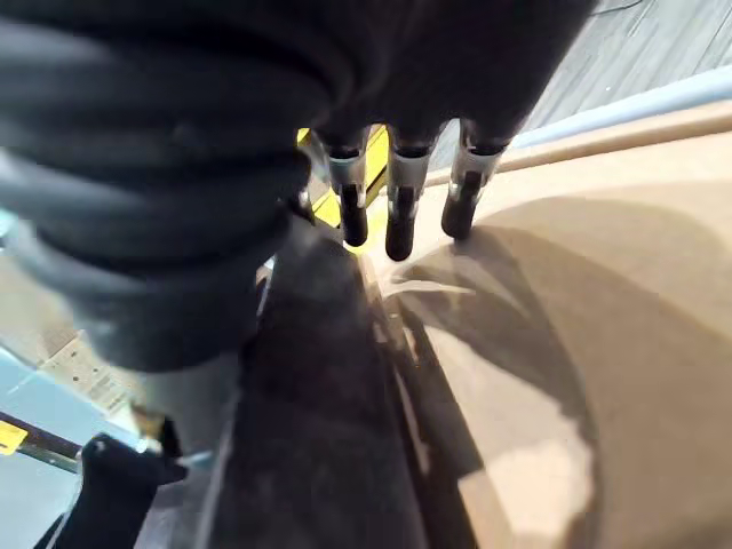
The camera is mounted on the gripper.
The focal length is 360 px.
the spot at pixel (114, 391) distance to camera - 46.0 in
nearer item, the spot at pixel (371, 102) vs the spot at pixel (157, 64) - the spot at pixel (157, 64)
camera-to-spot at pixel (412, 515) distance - 3.2 in
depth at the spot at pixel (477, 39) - 2.5 in
